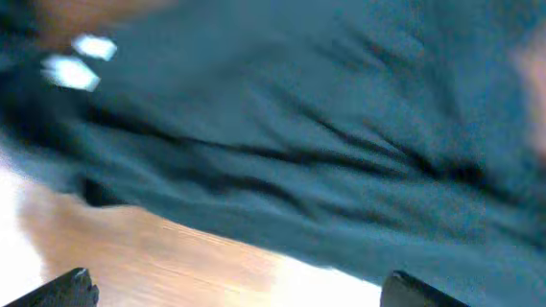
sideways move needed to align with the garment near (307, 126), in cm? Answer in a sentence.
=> To be in line with the garment near (307, 126), the fingertips should slide 5 centimetres to the right.
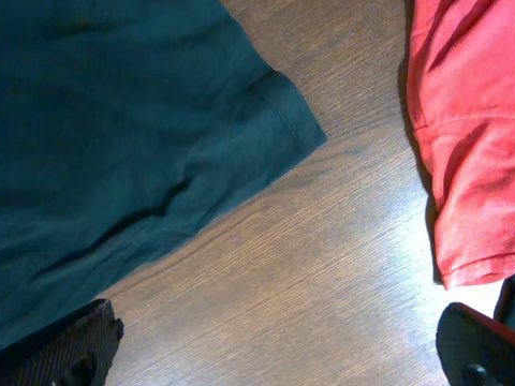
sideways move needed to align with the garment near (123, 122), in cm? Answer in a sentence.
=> To be in line with the garment near (123, 122), the fingertips should slide 13 centimetres to the left.
